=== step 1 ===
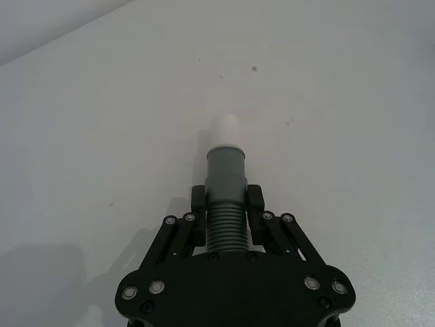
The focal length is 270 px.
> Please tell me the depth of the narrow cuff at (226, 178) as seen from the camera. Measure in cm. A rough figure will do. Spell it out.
sixteen centimetres
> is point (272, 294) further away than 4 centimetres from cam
yes
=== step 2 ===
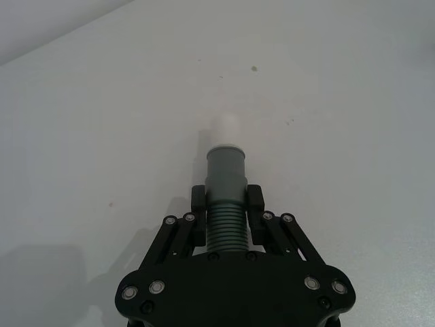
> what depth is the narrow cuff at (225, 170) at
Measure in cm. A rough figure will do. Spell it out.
seventeen centimetres
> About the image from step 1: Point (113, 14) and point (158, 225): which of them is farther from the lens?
point (113, 14)
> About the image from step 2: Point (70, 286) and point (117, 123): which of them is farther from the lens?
point (117, 123)
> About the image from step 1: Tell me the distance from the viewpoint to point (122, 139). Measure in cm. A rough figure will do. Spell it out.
twenty-two centimetres
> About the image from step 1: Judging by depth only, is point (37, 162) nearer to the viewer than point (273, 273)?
no
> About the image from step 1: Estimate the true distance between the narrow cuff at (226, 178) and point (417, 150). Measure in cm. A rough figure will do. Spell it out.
seventeen centimetres
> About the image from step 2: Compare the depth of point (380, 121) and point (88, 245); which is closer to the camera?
point (88, 245)
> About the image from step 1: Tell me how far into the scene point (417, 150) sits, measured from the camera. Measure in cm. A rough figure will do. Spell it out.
twenty-two centimetres
